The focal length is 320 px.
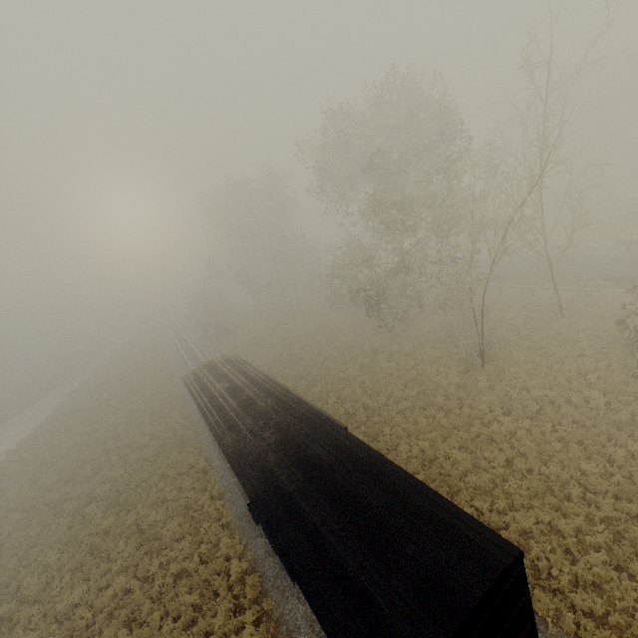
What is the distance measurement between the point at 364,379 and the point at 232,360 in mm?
9045

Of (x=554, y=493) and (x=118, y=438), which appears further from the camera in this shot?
(x=118, y=438)

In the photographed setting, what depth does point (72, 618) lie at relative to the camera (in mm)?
12945

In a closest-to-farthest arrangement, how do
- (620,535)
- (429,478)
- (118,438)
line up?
(620,535), (429,478), (118,438)

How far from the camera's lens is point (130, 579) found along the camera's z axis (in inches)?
557

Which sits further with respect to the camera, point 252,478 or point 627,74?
point 627,74

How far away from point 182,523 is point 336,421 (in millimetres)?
11332

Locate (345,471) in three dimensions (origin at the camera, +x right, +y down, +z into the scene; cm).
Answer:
(70, 405, 851)

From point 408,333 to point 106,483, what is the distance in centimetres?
2449

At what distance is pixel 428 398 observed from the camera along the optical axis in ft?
58.8

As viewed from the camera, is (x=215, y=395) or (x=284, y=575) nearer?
(x=284, y=575)

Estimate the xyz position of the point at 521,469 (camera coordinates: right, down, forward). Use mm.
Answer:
(8098, 5989, 12734)

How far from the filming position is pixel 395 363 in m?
23.2

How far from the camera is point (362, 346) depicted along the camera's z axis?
2633cm

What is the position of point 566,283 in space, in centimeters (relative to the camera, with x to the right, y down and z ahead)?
(1932, -276, 2488)

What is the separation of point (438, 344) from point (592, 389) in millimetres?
9079

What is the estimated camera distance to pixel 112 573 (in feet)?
48.3

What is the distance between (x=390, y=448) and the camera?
1606cm

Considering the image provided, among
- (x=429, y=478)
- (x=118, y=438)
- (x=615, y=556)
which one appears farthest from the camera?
(x=118, y=438)
